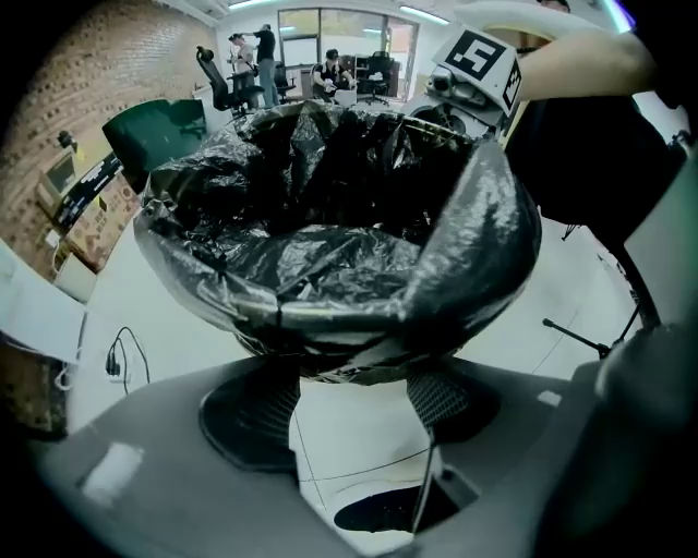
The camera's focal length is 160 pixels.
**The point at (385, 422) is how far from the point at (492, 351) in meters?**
It's about 0.290 m.

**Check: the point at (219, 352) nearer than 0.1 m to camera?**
No.

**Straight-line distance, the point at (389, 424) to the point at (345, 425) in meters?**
That's roughly 0.081 m.

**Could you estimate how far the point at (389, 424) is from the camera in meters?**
Close to 0.233 m.

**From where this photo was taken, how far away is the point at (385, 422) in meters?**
Looks like 0.235 m.

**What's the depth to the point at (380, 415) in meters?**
Looks like 0.241 m.

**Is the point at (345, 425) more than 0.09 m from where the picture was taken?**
Yes.

